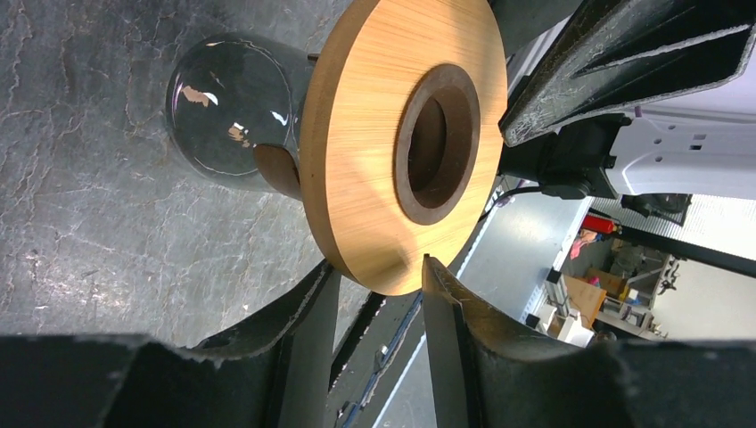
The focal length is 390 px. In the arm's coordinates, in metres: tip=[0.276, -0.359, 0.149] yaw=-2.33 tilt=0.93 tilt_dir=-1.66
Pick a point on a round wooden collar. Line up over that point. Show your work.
Round wooden collar: pixel (392, 205)
Going straight down, the gripper lands at: (379, 263)
Gap right in the picture: about -0.001 m
Gap up in the picture: about 0.025 m
Picture right, in the arm's axes = (cos(yaw), sin(yaw)) = (cos(-2.33), sin(-2.33)) = (-0.688, -0.725)
Picture up, in the arm's axes = (-sin(yaw), cos(yaw)) = (0.725, -0.688)
Move = gap right * picture right + gap up * picture up = -0.001 * (-0.688, -0.725) + 0.025 * (0.725, -0.688) = (0.019, -0.016) m
Target = tip + move = (0.276, -0.359) + (0.019, -0.016) = (0.295, -0.375) m
Length of the move = sqrt(0.019^2 + (-0.016)^2) = 0.025 m
Already lined up (within 0.02 m)? 0.025 >= 0.02, so no
